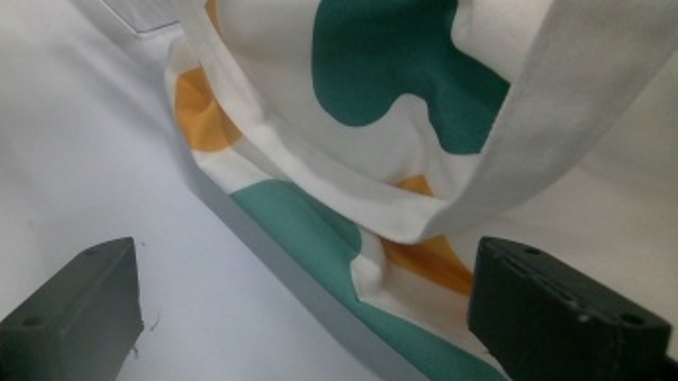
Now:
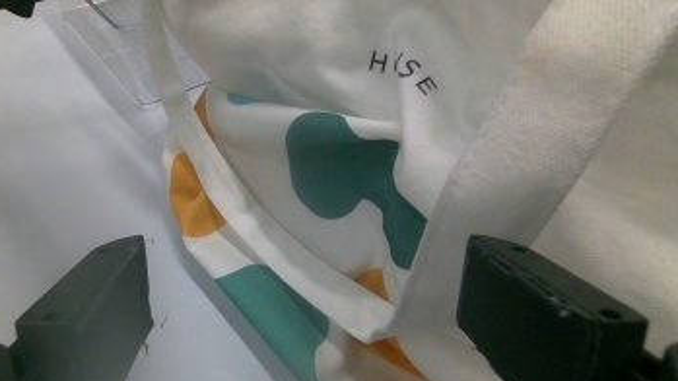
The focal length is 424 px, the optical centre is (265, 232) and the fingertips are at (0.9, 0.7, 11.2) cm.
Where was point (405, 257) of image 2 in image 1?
[466, 143]
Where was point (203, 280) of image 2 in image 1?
[215, 197]
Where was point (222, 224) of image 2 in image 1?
[235, 139]
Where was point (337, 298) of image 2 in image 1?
[372, 205]
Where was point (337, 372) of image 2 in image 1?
[375, 285]
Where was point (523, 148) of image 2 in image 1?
out of view
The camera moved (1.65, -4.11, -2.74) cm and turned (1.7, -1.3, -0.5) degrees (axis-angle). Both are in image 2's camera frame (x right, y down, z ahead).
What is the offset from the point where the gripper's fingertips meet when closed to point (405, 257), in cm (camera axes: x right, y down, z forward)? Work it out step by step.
Same point in image 1: (466, 143)
Lens distortion: small
Corrected for the turn = (466, 143) rotated by (-1.7, 1.3, 0.5) degrees = (477, 157)
Disparity in y = 157 - 257 = -100 px
Pixels from centre = 157 - 232 = -75 px
Depth = (focal length · move down - pixels from centre · move ahead) / disparity = (424 · (-4.11) - (-75) · (-2.74)) / (-100) = (-1742.64 - 205.5) / (-100) = -1948.14 / (-100) = 19.5 cm
Right of the camera = (x - centre x) · depth / focal length = (405 - 265) · 19.5 / 424 = 6.4 cm
Down from the camera = (y - centre y) · depth / focal length = (257 - 232) · 19.5 / 424 = 1.1 cm
From the fingertips = (right, down, depth) - fingertips = (6.4, 1.1, 19.5) - (0.9, 0.7, 11.2) = (5.5, 0.4, 8.3) cm
If I closed now, would that point be between the fingertips? no
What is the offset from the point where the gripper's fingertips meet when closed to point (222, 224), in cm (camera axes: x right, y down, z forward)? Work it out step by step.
Same point in image 1: (235, 139)
Lens distortion: small
Corrected for the turn = (235, 139) rotated by (-1.7, 1.3, 0.5) degrees = (246, 152)
Disparity in y = 152 - 224 = -72 px
Pixels from centre = 152 - 232 = -80 px
Depth = (focal length · move down - pixels from centre · move ahead) / disparity = (424 · (-4.11) - (-80) · (-2.74)) / (-72) = (-1742.64 - 219.2) / (-72) = -1961.84 / (-72) = 27.2 cm
Right of the camera = (x - centre x) · depth / focal length = (222 - 265) · 27.2 / 424 = -2.8 cm
Down from the camera = (y - centre y) · depth / focal length = (224 - 232) · 27.2 / 424 = -0.5 cm
From the fingertips = (right, down, depth) - fingertips = (-2.8, -0.5, 27.2) - (0.9, 0.7, 11.2) = (-3.7, -1.2, 16.0) cm
If I closed now, would that point be between the fingertips? no
